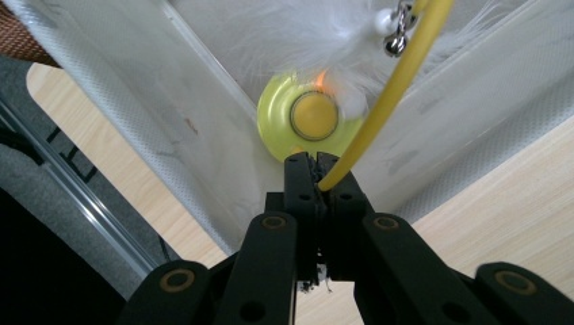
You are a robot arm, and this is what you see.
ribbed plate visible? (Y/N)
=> N.
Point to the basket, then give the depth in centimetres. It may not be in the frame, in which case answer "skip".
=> (169, 122), 14.0 centimeters
